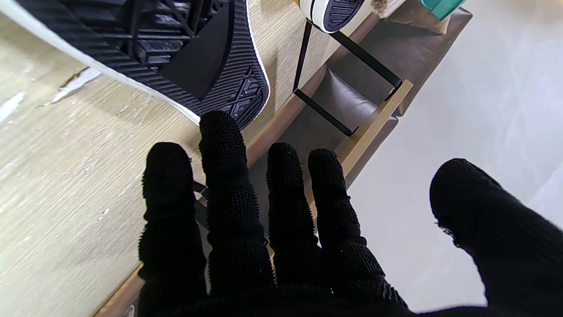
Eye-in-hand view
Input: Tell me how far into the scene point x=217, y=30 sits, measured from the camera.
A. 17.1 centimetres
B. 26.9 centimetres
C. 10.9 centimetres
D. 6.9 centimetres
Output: C
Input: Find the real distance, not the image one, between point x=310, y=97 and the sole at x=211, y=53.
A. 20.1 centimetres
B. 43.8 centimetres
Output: B
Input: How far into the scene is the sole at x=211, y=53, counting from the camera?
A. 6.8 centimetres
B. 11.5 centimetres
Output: B
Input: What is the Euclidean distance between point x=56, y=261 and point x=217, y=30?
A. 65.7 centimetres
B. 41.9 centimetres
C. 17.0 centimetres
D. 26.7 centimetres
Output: D
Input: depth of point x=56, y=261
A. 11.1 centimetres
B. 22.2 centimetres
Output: B
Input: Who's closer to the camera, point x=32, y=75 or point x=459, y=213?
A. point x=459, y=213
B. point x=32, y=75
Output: A
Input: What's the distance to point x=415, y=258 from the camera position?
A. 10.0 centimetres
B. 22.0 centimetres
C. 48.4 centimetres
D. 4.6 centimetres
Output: C
